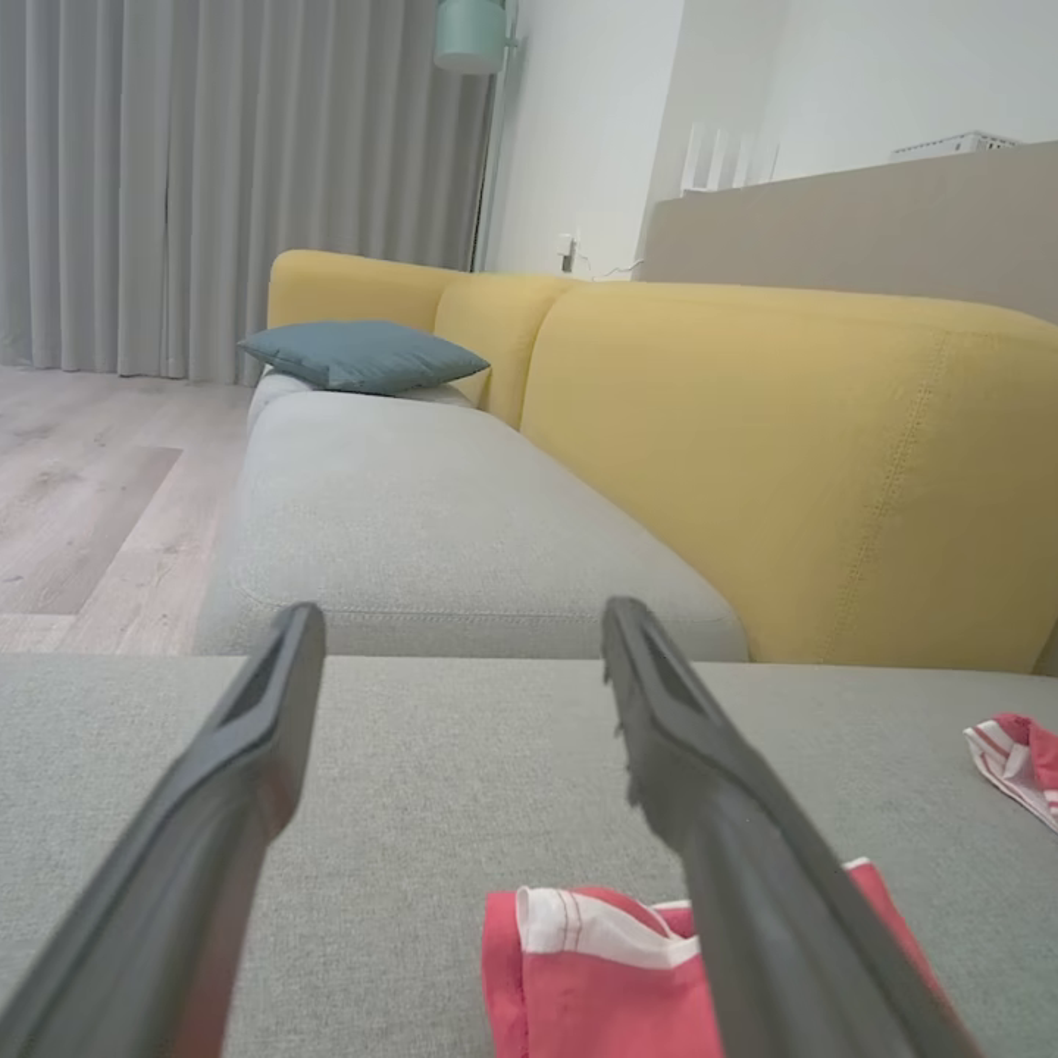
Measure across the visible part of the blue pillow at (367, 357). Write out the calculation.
Real size ≈ 57.5 cm
Edge pixels: (254, 357), (479, 357)
Size in pixels = 479 − 254 = 225 px
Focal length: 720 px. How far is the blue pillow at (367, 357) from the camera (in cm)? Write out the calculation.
Depth = focal length × real size / size in pixels = 720 × 57.5 / 225 = 184.0 cm
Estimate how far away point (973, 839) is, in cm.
36.9
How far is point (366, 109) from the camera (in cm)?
331.5
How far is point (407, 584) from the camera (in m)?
0.687
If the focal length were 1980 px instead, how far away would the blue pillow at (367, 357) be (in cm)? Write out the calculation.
Depth = focal length × real size / size in pixels = 1980 × 57.5 / 225 = 506.0 cm
